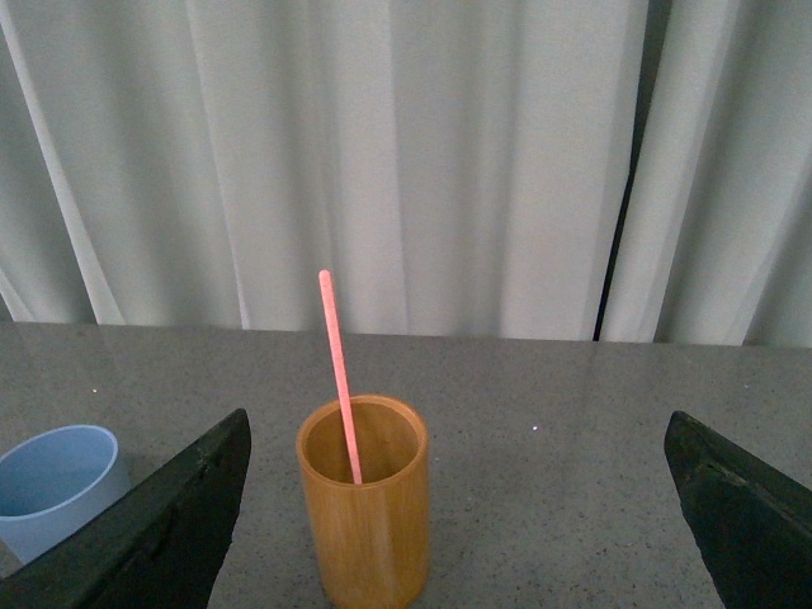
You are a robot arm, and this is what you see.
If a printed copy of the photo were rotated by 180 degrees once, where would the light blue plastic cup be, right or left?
right
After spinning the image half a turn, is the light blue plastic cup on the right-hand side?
yes
